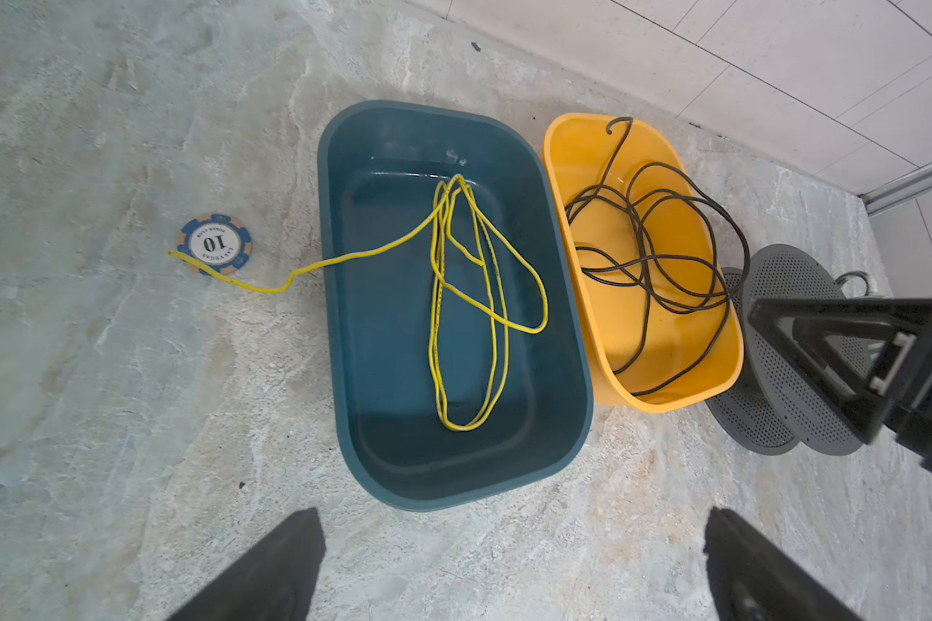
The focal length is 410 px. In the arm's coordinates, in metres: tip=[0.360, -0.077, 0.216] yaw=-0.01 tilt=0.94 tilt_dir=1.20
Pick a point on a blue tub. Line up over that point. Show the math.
Blue tub: pixel (332, 296)
Spot straight below the gripper: (387, 503)
Gap right in the picture ≈ -0.041 m
Gap up in the picture ≈ 0.097 m
Picture right, in the arm's axes = (cos(yaw), sin(yaw)) = (cos(-0.01), sin(-0.01)) = (1.000, -0.010)
Picture up, in the arm's axes = (-sin(yaw), cos(yaw)) = (0.010, 1.000)
Move = gap right · picture right + gap up · picture up = -0.041 · (1.000, -0.010) + 0.097 · (0.010, 1.000) = (-0.040, 0.097) m
Target = tip + move = (0.360, -0.077) + (-0.040, 0.097) = (0.320, 0.020) m
Distance to move = √((-0.040)² + 0.097²) = 0.105 m
Already lined up (within 0.02 m)? 0.105 ≥ 0.02, so no
